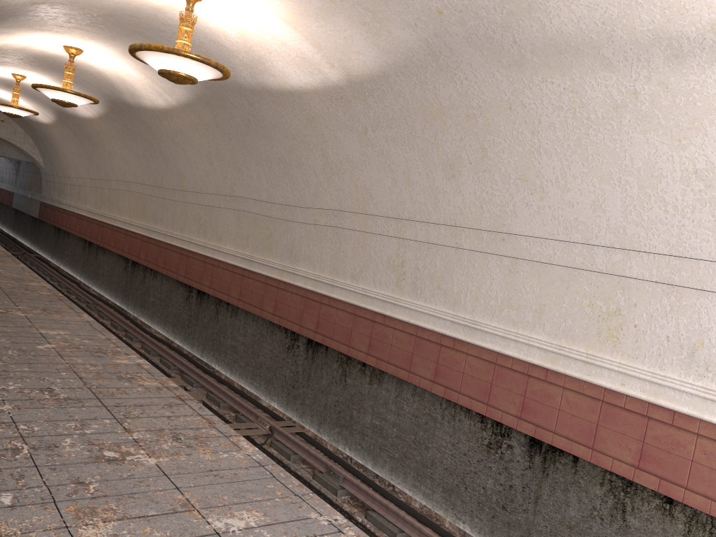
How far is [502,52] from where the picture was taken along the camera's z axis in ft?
16.7

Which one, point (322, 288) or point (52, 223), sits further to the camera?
point (52, 223)

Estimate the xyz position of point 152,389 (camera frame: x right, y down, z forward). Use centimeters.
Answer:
(-204, 120, 617)

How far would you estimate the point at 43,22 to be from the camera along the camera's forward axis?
323 inches

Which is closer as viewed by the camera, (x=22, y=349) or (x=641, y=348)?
(x=641, y=348)

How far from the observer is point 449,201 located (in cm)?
673

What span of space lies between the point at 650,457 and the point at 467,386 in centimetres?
200

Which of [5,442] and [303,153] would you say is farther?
[303,153]

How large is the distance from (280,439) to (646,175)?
547cm

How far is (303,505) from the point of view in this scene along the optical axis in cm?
423

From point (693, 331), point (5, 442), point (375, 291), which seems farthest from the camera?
point (375, 291)

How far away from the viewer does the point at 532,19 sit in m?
4.62

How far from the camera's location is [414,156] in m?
6.87

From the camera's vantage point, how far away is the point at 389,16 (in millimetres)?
5469

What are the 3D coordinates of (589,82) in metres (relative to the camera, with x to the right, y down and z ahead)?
(1.77, -1.43, 4.74)

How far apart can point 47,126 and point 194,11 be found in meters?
14.5

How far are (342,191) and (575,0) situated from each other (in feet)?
14.6

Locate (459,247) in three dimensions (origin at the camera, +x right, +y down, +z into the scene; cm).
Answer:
(111, -23, 677)

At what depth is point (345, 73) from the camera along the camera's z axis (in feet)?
22.1

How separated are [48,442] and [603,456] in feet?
14.6

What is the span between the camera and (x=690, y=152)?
451 centimetres

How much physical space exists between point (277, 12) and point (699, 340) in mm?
4907

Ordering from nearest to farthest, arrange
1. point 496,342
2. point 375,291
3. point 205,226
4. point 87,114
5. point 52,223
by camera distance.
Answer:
point 496,342 < point 375,291 < point 205,226 < point 87,114 < point 52,223
